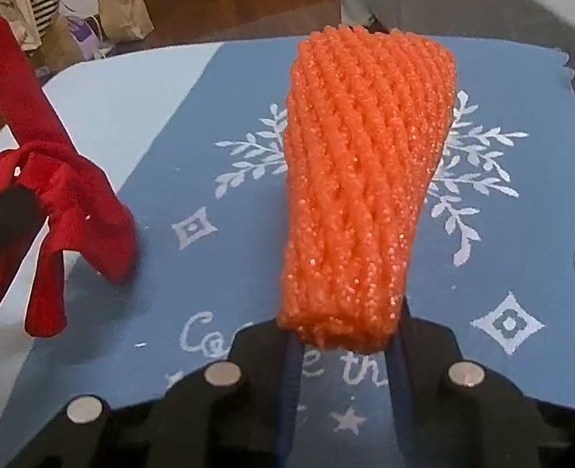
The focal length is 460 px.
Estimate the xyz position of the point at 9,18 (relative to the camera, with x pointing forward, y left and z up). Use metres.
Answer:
(1.112, 0.902, 0.628)

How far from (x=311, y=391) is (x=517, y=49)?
1.053 ft

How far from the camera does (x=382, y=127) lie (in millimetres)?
117

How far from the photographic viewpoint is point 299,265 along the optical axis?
99 mm

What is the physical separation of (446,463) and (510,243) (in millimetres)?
178

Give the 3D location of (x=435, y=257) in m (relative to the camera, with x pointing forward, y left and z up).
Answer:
(0.226, -0.076, -0.013)

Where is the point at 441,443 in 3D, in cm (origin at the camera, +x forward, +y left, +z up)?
(6.8, -2.5, -3.7)

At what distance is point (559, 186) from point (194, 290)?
0.220 metres

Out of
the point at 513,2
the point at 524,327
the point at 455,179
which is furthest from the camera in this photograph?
the point at 513,2

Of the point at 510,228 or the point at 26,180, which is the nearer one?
the point at 26,180

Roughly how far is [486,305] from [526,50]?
9.94 inches

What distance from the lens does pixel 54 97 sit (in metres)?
0.475

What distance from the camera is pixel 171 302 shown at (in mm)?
248

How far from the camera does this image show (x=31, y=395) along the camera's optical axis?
22.6cm

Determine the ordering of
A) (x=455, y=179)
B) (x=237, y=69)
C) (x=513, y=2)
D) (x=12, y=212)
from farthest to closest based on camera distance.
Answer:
(x=513, y=2)
(x=237, y=69)
(x=455, y=179)
(x=12, y=212)

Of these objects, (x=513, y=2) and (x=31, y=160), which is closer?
(x=31, y=160)

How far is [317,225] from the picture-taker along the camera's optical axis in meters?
0.104

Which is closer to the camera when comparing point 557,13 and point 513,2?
point 557,13

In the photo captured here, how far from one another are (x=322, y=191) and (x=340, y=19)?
5.713ft

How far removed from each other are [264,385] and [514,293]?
163 mm

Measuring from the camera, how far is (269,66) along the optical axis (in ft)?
1.259

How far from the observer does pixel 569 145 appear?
9.87 inches

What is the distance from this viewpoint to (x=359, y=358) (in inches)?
7.95
